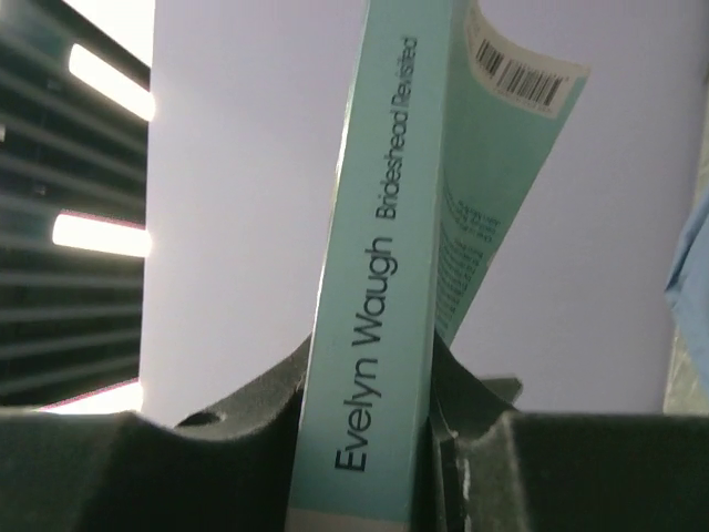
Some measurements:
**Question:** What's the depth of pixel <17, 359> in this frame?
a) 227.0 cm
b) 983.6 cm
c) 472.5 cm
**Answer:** a

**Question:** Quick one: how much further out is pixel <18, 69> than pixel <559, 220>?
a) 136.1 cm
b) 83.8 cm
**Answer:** a

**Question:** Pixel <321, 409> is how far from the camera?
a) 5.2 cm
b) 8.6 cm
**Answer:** b

